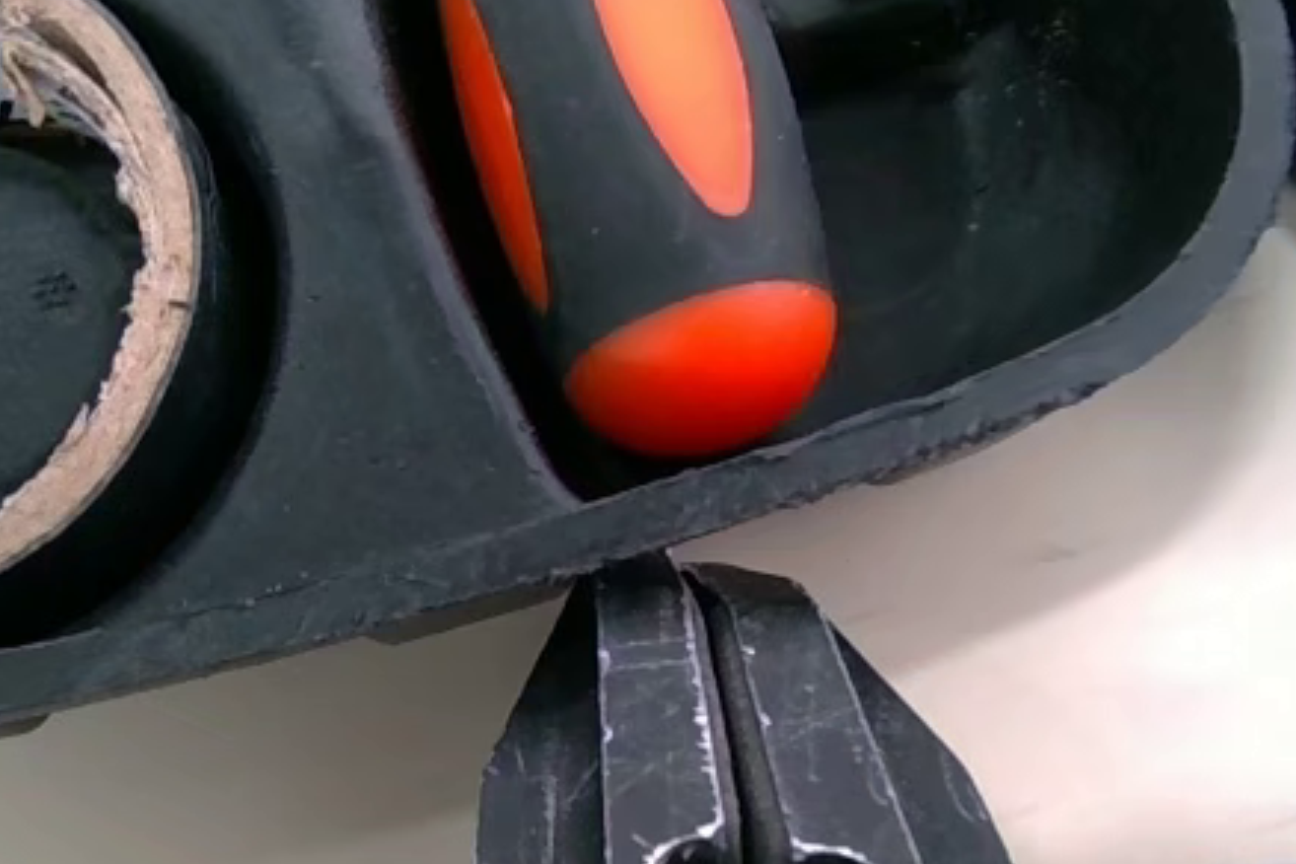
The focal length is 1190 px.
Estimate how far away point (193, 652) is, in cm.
8.4
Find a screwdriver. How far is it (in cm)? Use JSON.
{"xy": [622, 90], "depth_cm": 9.4}
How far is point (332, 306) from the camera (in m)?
0.100
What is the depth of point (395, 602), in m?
0.083
